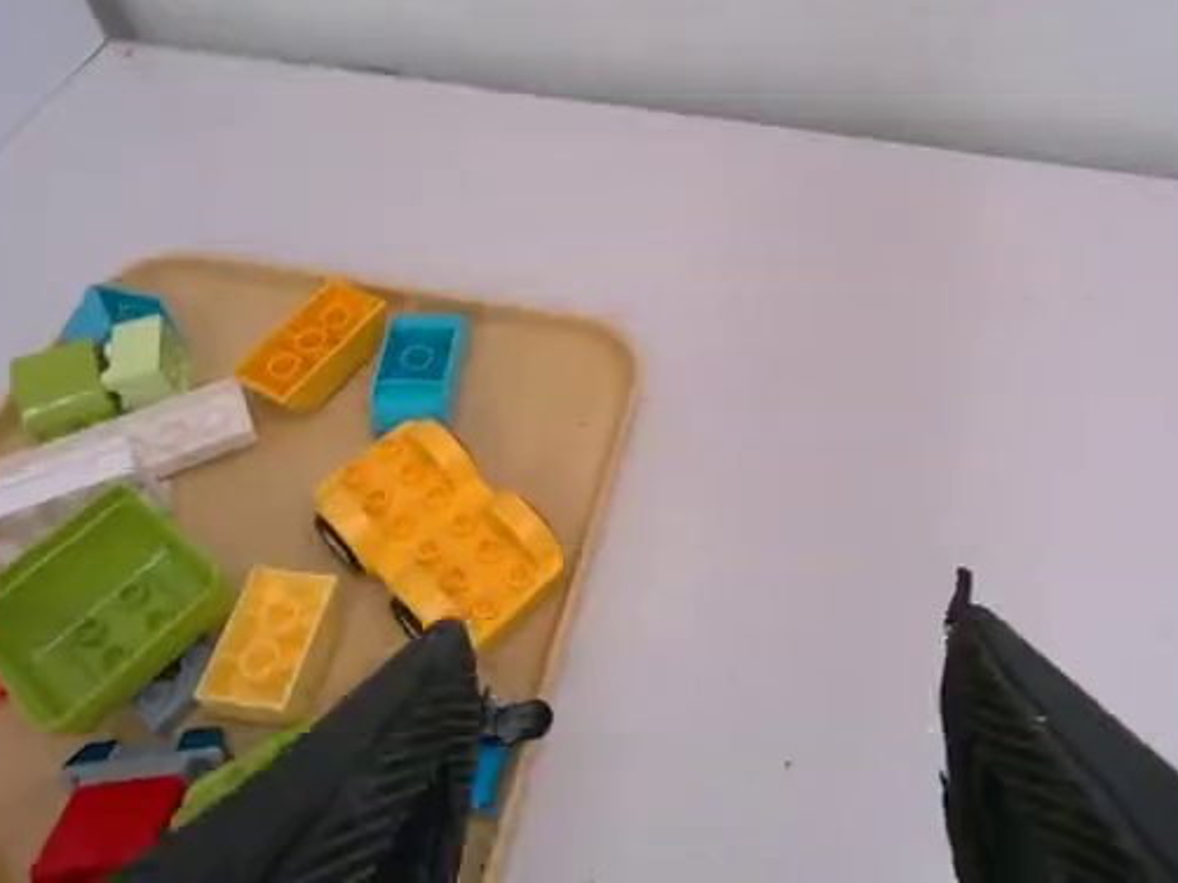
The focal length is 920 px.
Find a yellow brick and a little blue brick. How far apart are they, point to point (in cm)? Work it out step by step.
Yellow brick: at (268, 646), depth ≈ 31.6 cm
Little blue brick: at (418, 367), depth ≈ 39.5 cm
Difference in the image plane ≈ 9.8 cm
Depth difference = 39.5 - 31.6 = 7.9 cm
Total distance = sqrt(difference in the image plane^2 + depth difference^2) = sqrt(9.8^2 + 7.9^2) = 12.6 cm
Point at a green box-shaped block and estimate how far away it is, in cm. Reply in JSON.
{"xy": [92, 611], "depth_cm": 32.3}
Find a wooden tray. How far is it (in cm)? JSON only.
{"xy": [571, 402], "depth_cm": 41.1}
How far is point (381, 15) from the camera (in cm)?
57.3
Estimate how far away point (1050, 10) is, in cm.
48.7
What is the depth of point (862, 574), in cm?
36.3
